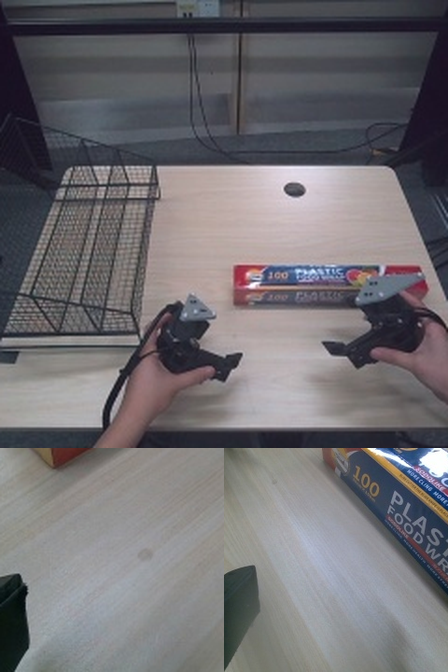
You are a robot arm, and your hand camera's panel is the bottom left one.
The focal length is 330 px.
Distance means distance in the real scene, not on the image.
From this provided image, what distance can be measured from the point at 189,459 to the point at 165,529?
1.88 inches

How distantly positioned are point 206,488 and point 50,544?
8.3 cm

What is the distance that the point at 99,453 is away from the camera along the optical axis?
0.558 ft

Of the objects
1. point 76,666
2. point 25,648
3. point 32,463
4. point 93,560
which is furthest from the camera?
point 32,463

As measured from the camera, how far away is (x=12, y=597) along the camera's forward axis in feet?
0.28

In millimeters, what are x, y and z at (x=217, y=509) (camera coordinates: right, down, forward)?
(52, -25, 159)

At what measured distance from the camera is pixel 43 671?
120mm

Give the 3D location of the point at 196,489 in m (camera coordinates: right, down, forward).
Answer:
(0.043, -0.036, 0.164)

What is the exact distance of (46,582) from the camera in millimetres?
136

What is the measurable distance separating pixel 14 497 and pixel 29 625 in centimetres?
6.1

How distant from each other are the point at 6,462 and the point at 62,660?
0.323 ft

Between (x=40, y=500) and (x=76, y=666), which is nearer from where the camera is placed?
(x=76, y=666)

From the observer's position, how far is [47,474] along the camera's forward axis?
0.530 ft

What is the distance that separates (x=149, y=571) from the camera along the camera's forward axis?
141 millimetres

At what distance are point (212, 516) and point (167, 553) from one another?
3.2cm

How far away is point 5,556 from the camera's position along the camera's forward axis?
14.1cm

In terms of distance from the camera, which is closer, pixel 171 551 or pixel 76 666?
pixel 76 666

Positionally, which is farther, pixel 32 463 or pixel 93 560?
pixel 32 463

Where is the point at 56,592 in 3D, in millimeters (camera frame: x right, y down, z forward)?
(-22, 13, 135)

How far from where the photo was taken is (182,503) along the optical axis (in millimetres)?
159

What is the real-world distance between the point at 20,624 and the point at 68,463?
10.0cm

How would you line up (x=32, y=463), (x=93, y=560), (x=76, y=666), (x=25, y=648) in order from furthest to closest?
(x=32, y=463)
(x=93, y=560)
(x=76, y=666)
(x=25, y=648)

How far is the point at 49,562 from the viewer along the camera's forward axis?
0.461 feet
